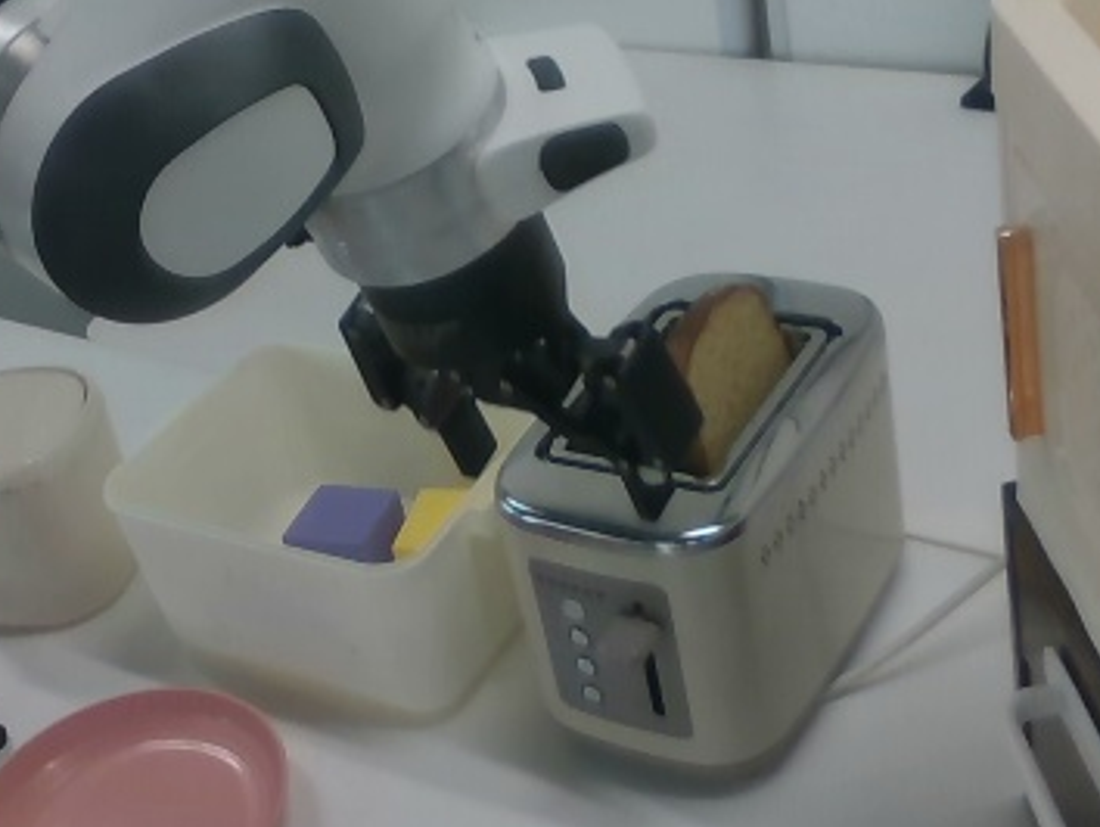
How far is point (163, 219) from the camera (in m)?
0.564
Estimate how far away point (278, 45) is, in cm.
57.0
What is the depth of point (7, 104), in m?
0.574
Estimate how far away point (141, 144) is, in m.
0.554
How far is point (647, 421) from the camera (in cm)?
71.5
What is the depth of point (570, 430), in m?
0.741
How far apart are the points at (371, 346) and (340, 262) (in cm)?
10.8
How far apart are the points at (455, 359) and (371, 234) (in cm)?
7.4
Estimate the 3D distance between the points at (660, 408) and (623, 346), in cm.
3.1
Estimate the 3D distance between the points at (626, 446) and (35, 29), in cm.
29.1
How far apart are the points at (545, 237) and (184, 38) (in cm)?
19.1
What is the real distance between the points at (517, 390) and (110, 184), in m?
0.229
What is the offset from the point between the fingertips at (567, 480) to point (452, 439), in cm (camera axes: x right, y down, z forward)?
-5.0, -1.7, 0.1
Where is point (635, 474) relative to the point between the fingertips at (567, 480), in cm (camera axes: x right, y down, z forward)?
2.3, -0.5, -5.3
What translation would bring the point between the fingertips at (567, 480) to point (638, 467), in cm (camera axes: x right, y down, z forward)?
2.3, -0.8, -6.5
